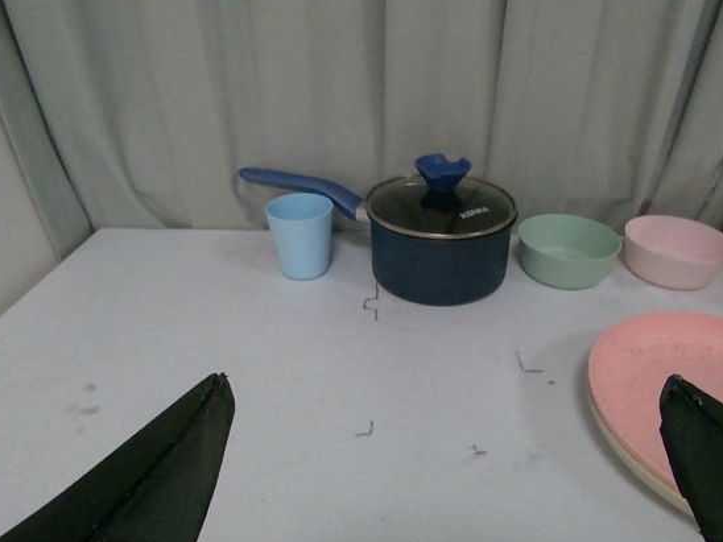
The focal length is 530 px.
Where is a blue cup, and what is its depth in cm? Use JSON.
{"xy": [298, 215], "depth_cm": 63.2}
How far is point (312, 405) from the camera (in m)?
0.453
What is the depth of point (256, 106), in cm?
60.9
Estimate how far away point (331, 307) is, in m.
0.578
